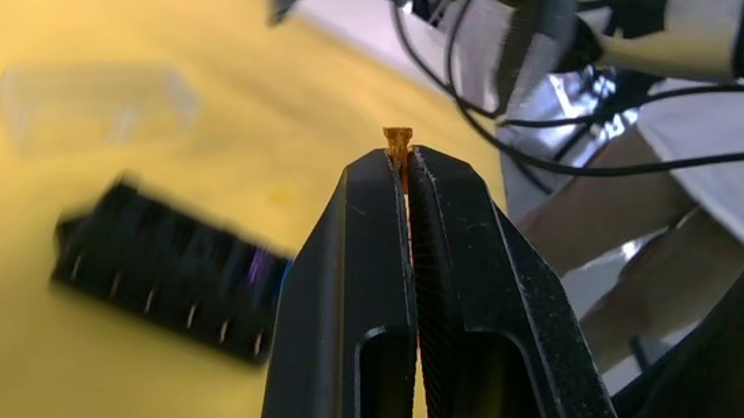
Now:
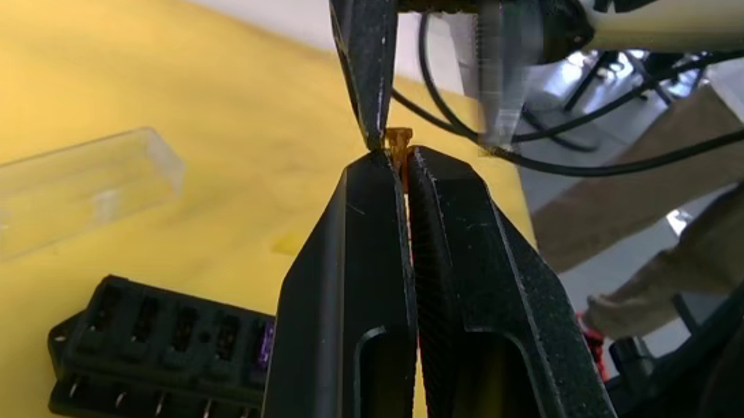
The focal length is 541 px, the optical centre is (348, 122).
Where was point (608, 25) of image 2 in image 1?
[613, 47]
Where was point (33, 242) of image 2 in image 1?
[52, 145]
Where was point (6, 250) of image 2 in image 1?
[27, 147]
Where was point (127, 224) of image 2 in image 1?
[139, 149]
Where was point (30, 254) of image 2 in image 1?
[48, 155]
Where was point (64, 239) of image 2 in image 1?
[80, 149]
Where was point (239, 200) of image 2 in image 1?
[243, 150]
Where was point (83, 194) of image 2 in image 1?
[103, 115]
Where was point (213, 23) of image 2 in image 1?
out of view
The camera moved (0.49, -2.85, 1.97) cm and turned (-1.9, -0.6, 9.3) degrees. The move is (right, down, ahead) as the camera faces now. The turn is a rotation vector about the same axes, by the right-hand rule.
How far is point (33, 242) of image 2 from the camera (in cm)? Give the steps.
In image 1: (52, 145)
Lens distortion: small
Without the rotation = (52, 145) rotated by (1.9, 0.6, -9.3) degrees = (66, 174)
Disparity in y = 174 − 242 = -68 px
Pixels from centre = 174 − 122 = 52 px
Depth = (focal length × move down − pixels from centre × move ahead) / disparity = (541 × (-2.85) − 52 × 1.97) / (-68) = (-1541.85 − 102.44) / (-68) = -1644.29 / (-68) = 24.2 cm
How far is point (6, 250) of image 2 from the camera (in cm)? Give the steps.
In image 1: (27, 147)
Lens distortion: small
Without the rotation = (27, 147) rotated by (1.9, 0.6, -9.3) degrees = (42, 180)
Disparity in y = 180 − 250 = -70 px
Pixels from centre = 180 − 122 = 58 px
Depth = (focal length × move down − pixels from centre × move ahead) / disparity = (541 × (-2.85) − 58 × 1.97) / (-70) = (-1541.85 − 114.26) / (-70) = -1656.11 / (-70) = 23.7 cm
